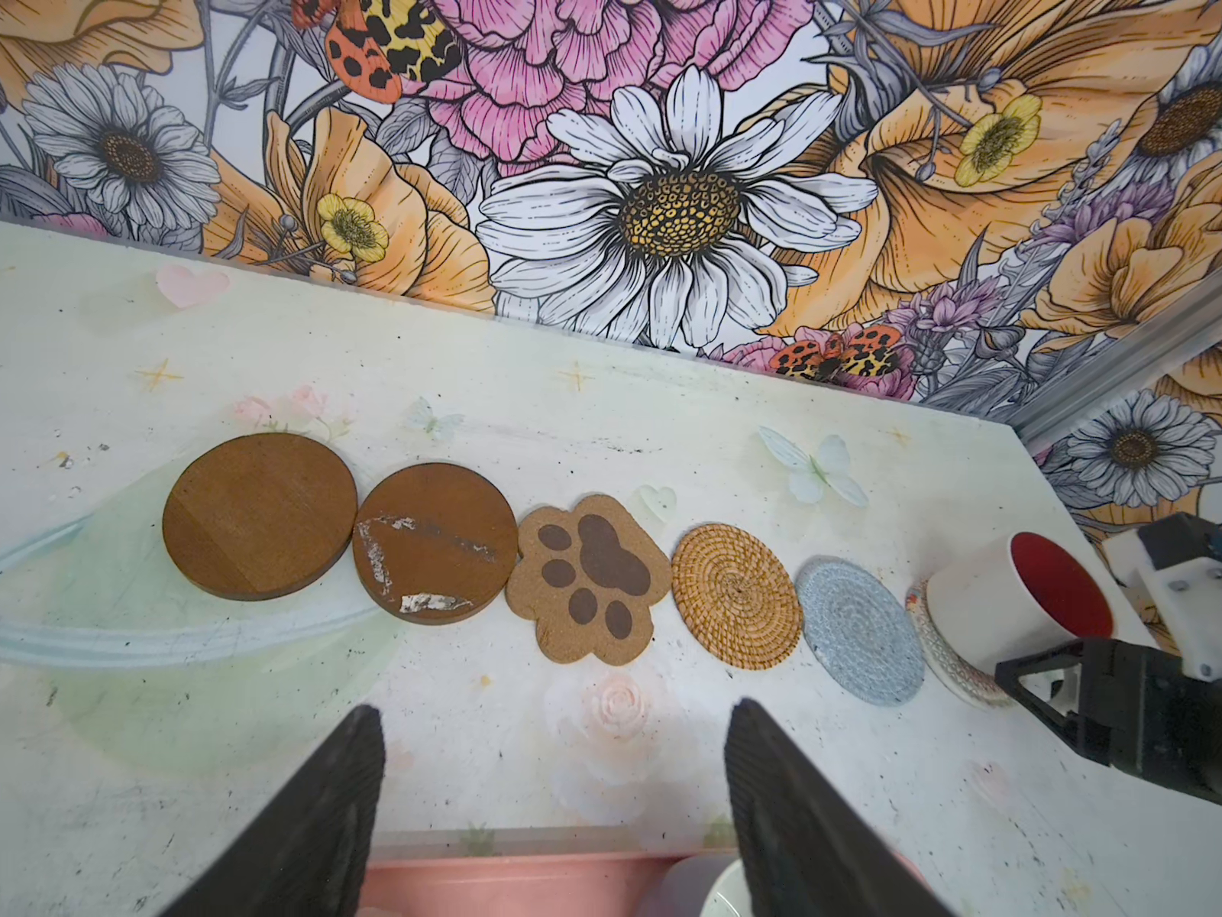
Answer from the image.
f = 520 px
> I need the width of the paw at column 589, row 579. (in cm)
I'd say 11.9 cm.
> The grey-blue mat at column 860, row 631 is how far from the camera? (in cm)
Looks like 40.4 cm.
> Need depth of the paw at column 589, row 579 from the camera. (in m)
Looks like 0.366 m.
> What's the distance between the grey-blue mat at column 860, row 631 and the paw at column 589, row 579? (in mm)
My estimate is 225 mm.
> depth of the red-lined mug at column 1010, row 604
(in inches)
Looks like 14.5 in.
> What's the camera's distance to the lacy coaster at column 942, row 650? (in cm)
It's roughly 41.6 cm from the lens.
